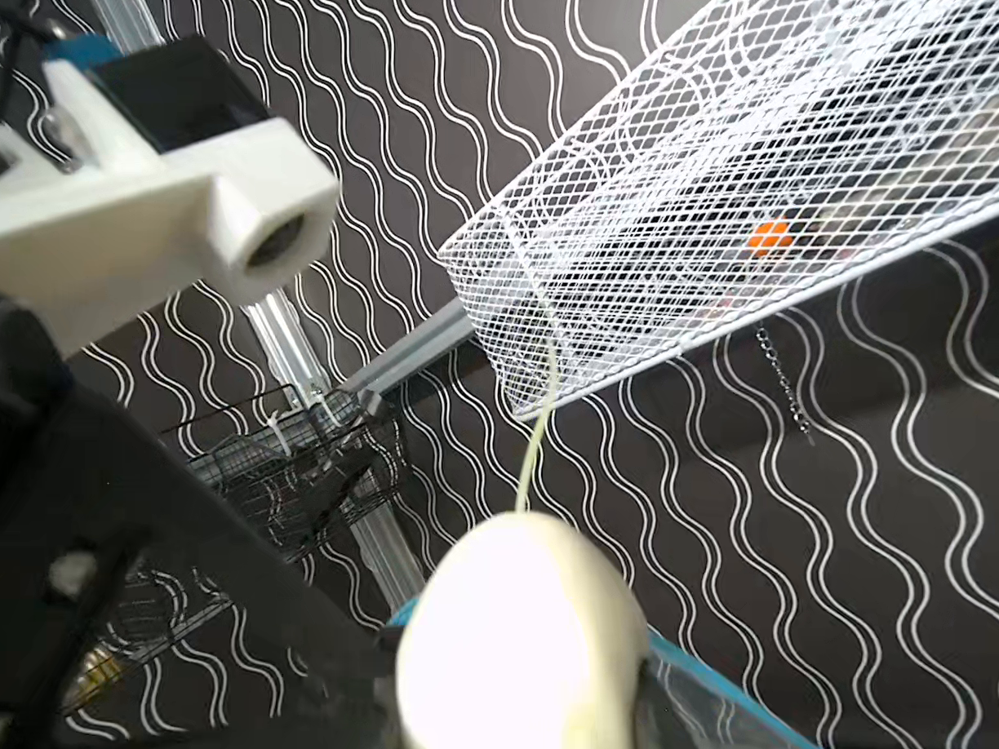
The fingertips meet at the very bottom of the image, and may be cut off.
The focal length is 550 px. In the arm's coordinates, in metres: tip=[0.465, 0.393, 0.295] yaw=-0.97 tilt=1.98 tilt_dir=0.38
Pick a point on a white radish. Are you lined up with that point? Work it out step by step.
White radish: pixel (515, 684)
Going straight down, the gripper lands at: (508, 706)
Gap right in the picture ≈ 0.006 m
Gap up in the picture ≈ -0.018 m (measured parallel to the ground, though from here the point appears above the landing spot)
Picture right, in the arm's axes = (cos(yaw), sin(yaw)) = (cos(-0.97), sin(-0.97)) = (0.565, -0.825)
Picture up, in the arm's axes = (-sin(yaw), cos(yaw)) = (0.825, 0.565)
Move = gap right · picture right + gap up · picture up = 0.006 · (0.565, -0.825) + (-0.018) · (0.825, 0.565) = (-0.011, -0.015) m
Goal = tip + move = (0.465, 0.393) + (-0.011, -0.015) = (0.454, 0.378) m
Length of the move = √((-0.011)² + (-0.015)²) = 0.019 m
Lined up (within 0.02 m)? 0.019 < 0.02, so yes
